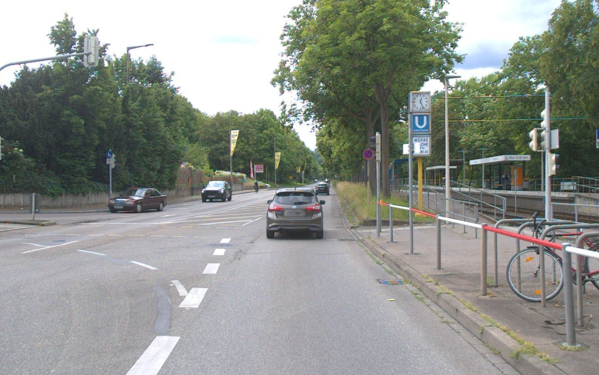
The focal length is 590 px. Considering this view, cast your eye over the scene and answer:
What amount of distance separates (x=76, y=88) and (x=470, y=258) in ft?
101

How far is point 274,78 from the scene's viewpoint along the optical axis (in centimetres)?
3264

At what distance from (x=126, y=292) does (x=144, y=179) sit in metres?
38.4

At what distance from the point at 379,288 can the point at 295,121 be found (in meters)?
29.1

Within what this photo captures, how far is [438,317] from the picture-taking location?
7.24 m

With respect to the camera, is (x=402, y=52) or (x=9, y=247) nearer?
(x=9, y=247)

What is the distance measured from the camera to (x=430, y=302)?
8.22 metres

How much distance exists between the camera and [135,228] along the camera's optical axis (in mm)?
22167

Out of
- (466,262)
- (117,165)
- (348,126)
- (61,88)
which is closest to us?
(466,262)

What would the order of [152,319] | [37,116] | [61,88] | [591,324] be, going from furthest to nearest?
[61,88] → [37,116] → [152,319] → [591,324]

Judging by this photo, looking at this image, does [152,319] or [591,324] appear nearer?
[591,324]

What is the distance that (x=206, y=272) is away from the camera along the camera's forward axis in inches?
436

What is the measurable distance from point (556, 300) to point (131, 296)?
5.76m

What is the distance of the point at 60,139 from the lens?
34444mm

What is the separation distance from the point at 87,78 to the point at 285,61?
470 inches

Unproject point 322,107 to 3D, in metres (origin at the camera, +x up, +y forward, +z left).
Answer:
(4.40, 34.16, -1.33)

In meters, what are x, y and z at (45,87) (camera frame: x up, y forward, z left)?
(5.51, 34.80, 14.80)

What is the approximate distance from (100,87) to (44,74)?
3.26m

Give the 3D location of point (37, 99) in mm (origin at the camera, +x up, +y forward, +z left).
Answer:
(4654, 33035, 14446)

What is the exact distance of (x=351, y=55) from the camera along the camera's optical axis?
957 inches

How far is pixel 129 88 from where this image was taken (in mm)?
41748

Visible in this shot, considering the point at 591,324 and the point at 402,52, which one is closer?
the point at 591,324

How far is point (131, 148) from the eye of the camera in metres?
44.1
